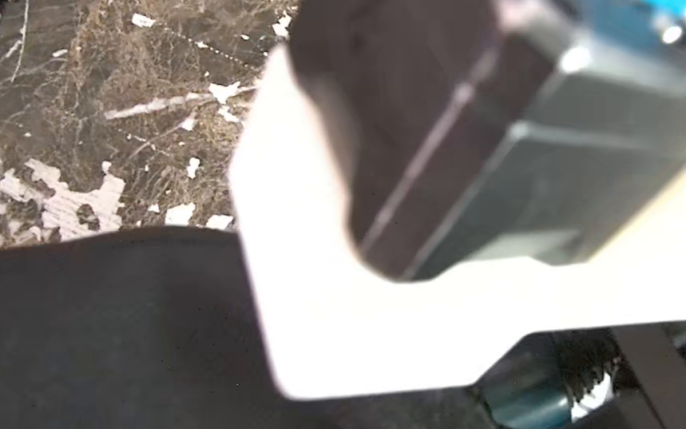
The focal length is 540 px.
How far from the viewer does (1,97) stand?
34.4 cm

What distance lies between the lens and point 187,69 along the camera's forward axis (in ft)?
1.205

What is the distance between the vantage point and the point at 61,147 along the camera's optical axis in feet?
1.148

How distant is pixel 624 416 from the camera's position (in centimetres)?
9.0

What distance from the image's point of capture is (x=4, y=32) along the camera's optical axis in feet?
1.134

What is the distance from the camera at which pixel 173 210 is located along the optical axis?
0.362 metres

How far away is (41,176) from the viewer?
0.347 metres

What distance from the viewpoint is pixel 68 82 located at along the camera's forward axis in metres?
0.351

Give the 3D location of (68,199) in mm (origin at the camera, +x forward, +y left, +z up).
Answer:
(349, 144, 9)

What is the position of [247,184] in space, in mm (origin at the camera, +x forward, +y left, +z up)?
(60, 9, 3)

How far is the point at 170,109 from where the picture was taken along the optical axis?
0.364m
